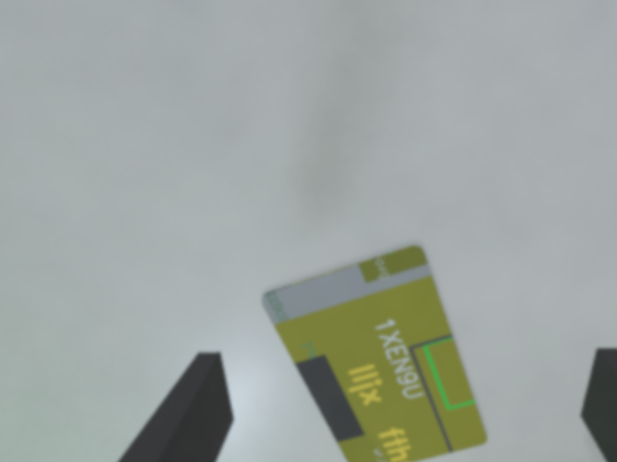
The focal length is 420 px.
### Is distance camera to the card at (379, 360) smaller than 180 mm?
yes

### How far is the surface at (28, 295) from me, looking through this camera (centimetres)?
15.0

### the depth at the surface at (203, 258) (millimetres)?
135

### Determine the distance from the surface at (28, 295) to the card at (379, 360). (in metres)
0.114

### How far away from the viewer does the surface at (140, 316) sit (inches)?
5.8

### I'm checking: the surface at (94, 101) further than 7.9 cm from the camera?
yes

